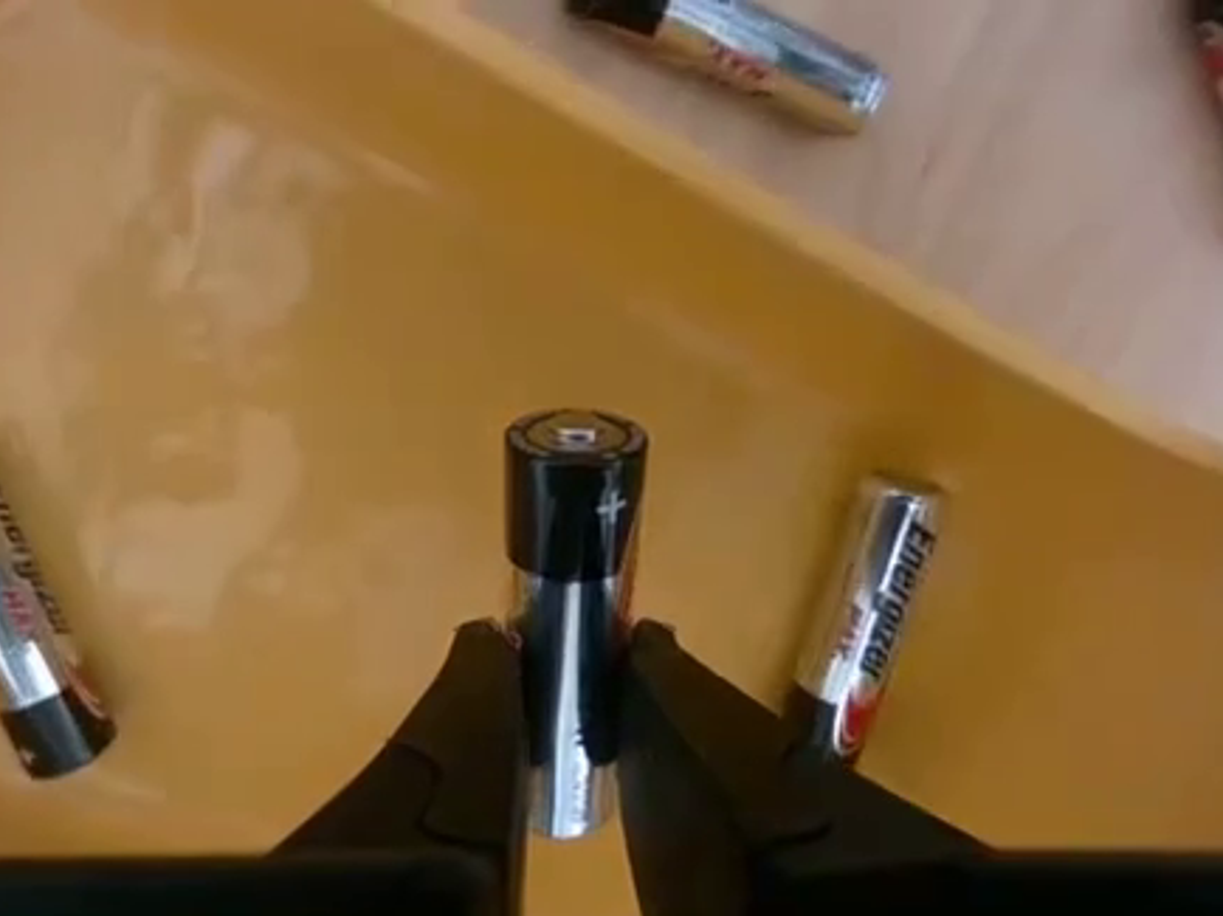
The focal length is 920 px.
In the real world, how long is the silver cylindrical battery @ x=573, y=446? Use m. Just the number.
0.049

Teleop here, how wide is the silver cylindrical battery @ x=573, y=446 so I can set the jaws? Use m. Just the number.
0.012

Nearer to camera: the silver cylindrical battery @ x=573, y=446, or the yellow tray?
silver cylindrical battery

